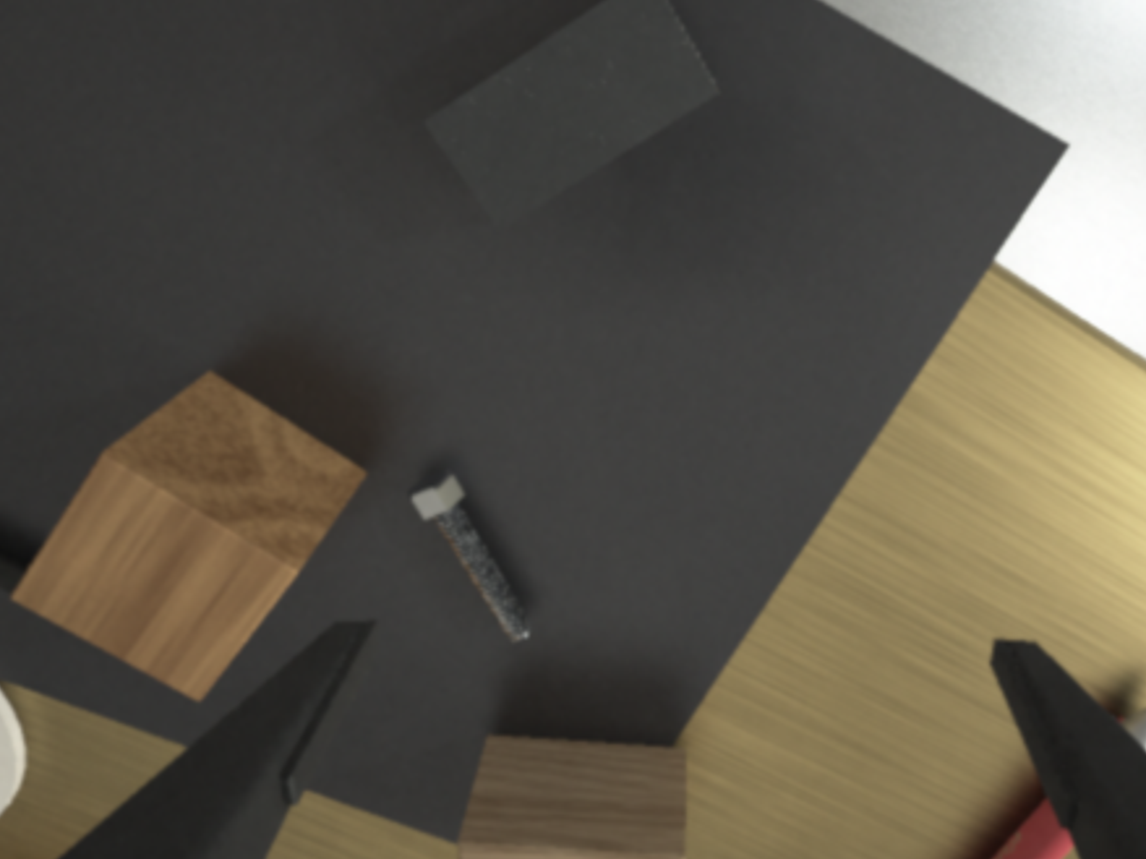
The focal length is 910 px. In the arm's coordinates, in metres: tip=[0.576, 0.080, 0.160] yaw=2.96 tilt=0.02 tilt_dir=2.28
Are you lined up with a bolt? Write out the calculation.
Bolt: at (468, 549)
Going straight down, the gripper lands at: (689, 342)
Offset right in the image ≈ -0.061 m
Offset up in the image ≈ -0.061 m
Image right, in the arm's axes = (cos(yaw), sin(yaw)) = (cos(2.96), sin(2.96)) = (-0.984, 0.181)
Image up, in the arm's axes = (-sin(yaw), cos(yaw)) = (-0.181, -0.984)
Move = offset right · image right + offset up · image up = -0.061 · (-0.984, 0.181) + (-0.061) · (-0.181, -0.984) = (0.071, 0.049) m
New position = tip + move = (0.576, 0.080) + (0.071, 0.049) = (0.647, 0.129) m
Length of the move = √(0.071² + 0.049²) = 0.086 m
Lined up (within 0.02 m)? 0.086 ≥ 0.02, so no
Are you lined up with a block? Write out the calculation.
Block: at (189, 533)
Going straight down, the gripper lands at: (689, 342)
Offset right in the image ≈ -0.113 m
Offset up in the image ≈ -0.032 m
Image right, in the arm's axes = (cos(yaw), sin(yaw)) = (cos(2.96), sin(2.96)) = (-0.984, 0.181)
Image up, in the arm's axes = (-sin(yaw), cos(yaw)) = (-0.181, -0.984)
Move = offset right · image right + offset up · image up = -0.113 · (-0.984, 0.181) + (-0.032) · (-0.181, -0.984) = (0.117, 0.011) m
New position = tip + move = (0.576, 0.080) + (0.117, 0.011) = (0.693, 0.091) m
Length of the move = √(0.117² + 0.011²) = 0.118 m
Lined up (within 0.02 m)? 0.118 ≥ 0.02, so no
